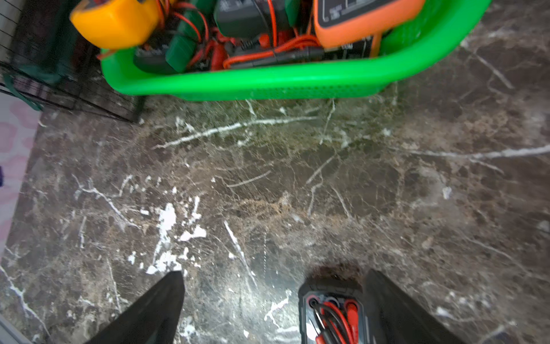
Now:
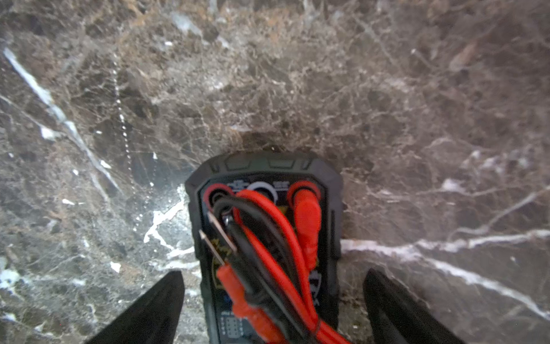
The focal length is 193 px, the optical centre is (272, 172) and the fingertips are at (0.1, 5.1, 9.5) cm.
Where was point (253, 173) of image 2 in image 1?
[329, 292]
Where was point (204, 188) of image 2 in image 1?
[307, 296]
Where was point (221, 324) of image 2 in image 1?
out of view
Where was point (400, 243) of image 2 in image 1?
out of view
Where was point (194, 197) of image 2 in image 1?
[302, 300]
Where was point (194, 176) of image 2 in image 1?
[301, 289]
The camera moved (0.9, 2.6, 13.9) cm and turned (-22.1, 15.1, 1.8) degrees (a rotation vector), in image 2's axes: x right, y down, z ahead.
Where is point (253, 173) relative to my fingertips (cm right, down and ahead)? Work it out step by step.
Same point in image 1: (329, 292)
Lens distortion: small, but non-square pixels can throw off triangulation
Estimated depth ≈ 7.6 cm
Right of the camera = (x - centre x) * depth / focal length = (253 - 272) * 7.6 / 193 = -0.7 cm
Down from the camera = (y - centre y) * depth / focal length = (173 - 172) * 7.6 / 193 = 0.0 cm
Offset = (right, down, depth) - fingertips = (-0.7, 0.0, 7.6) - (0.1, 5.1, 9.5) = (-0.8, -5.1, -1.9) cm
Between the fingers? no
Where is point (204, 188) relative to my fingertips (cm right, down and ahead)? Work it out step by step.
Same point in image 1: (307, 296)
Lens distortion: small
Without the rotation = (307, 296) rotated by (22.1, -15.1, -1.8) degrees = (256, 207)
Parallax in x = 256 - 204 = 52 px
Pixels from centre = 256 - 272 = -16 px
Depth = (focal length * move right - pixels from centre * move ahead) / parallax = (193 * 0.9 - (-16) * 13.9) / 52 = (173.7 - (-222.4)) / 52 = 396.1 / 52 = 7.6 cm
Right of the camera = (x - centre x) * depth / focal length = (204 - 272) * 7.6 / 193 = -2.7 cm
Down from the camera = (y - centre y) * depth / focal length = (188 - 172) * 7.6 / 193 = 0.6 cm
Offset = (right, down, depth) - fingertips = (-2.7, 0.6, 7.6) - (0.1, 5.1, 9.5) = (-2.8, -4.5, -1.9) cm
Between the fingers? no
